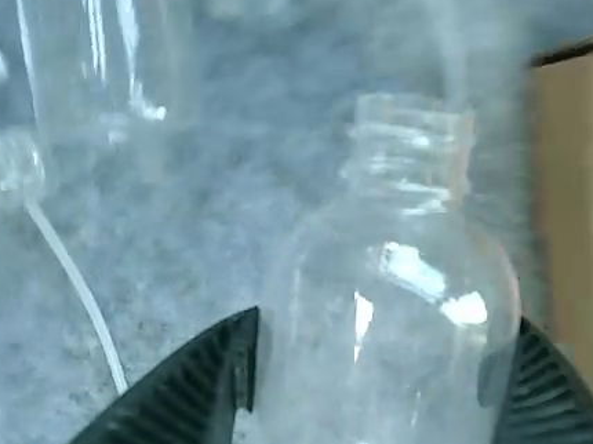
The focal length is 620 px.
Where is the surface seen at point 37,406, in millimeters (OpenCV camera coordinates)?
(-78, 55, 193)

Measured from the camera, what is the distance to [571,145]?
166mm

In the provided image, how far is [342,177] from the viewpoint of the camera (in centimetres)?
19.0

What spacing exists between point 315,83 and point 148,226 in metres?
0.066

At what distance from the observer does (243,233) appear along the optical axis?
0.191 metres

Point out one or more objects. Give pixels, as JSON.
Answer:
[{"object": "clear bottle", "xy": [401, 199]}]

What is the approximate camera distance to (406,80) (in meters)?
0.187

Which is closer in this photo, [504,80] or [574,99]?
[574,99]

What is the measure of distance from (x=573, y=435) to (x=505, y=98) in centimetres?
12.4

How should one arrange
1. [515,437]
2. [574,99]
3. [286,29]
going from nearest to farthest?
[515,437], [574,99], [286,29]

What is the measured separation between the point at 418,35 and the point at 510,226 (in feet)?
0.219

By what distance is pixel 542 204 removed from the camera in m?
0.191

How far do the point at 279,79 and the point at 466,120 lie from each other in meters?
0.059

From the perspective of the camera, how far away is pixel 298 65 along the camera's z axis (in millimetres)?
184

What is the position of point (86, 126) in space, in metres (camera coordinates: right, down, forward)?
(-0.061, -0.028, 0.183)

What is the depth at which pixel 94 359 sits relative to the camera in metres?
0.192

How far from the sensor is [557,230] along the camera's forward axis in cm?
18.2

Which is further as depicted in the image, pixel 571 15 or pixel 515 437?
pixel 571 15
